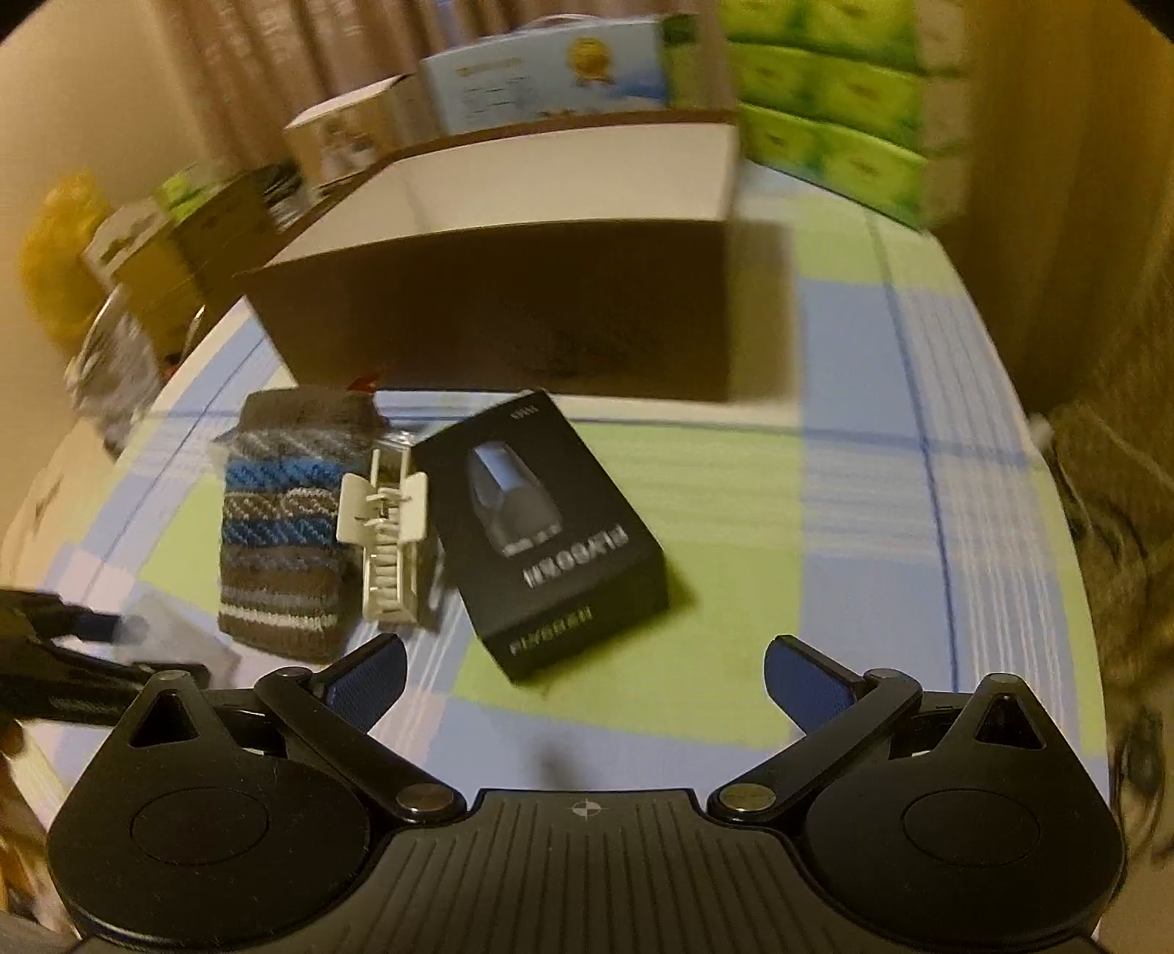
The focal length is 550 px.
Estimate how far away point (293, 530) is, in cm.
25.3
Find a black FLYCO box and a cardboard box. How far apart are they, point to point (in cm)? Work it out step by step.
Black FLYCO box: pixel (552, 561), depth: about 21.6 cm
Cardboard box: pixel (560, 260), depth: about 26.1 cm
Gap in the image plane: about 14.8 cm
Depth gap = 26.1 - 21.6 = 4.5 cm
Total distance = sqrt(gap in the image plane^2 + depth gap^2) = sqrt(14.8^2 + 4.5^2) = 15.5 cm
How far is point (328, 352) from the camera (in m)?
0.364
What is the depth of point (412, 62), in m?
1.090
